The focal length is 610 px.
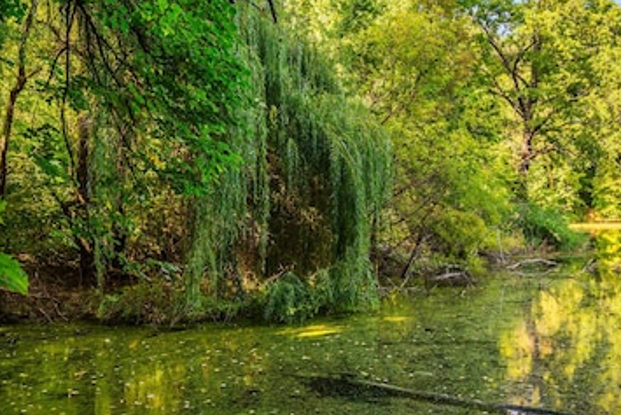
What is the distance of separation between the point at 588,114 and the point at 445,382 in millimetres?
17608

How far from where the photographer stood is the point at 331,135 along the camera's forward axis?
8.03 metres

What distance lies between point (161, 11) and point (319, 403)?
10.3ft

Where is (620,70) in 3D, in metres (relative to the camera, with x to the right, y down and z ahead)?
(12.61, -5.56, 24.05)

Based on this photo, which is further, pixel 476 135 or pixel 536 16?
pixel 536 16

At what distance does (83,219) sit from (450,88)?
9.82 meters

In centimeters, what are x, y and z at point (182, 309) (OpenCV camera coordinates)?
(-157, 125, 778)

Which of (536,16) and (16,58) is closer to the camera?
(16,58)

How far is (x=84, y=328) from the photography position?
795 cm

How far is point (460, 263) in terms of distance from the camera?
12.2m

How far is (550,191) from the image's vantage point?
1904 centimetres

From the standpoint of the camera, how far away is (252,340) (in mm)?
6940

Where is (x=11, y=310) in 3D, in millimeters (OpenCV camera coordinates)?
(-3897, 1335, 8341)

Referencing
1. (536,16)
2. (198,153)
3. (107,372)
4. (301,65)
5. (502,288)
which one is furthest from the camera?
(536,16)

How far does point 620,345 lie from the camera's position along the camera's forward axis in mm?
6061

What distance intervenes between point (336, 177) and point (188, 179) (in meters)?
4.76

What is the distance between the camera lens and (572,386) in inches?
189

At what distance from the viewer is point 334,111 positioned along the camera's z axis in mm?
8303

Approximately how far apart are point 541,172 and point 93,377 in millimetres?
17083

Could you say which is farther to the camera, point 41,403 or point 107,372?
point 107,372

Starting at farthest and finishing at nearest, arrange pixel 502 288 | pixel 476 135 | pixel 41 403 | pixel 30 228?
pixel 476 135
pixel 502 288
pixel 30 228
pixel 41 403

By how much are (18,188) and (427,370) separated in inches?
220

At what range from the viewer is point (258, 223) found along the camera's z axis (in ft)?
25.4
